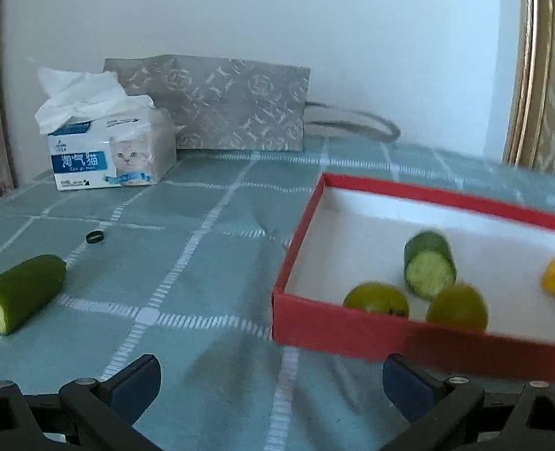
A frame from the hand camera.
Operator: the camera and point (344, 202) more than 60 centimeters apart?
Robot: no
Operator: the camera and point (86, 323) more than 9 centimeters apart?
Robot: yes
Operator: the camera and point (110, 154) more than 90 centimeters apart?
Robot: no
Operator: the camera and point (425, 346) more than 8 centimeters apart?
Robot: yes
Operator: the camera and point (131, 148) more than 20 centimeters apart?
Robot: yes
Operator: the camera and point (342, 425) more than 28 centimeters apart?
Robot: no
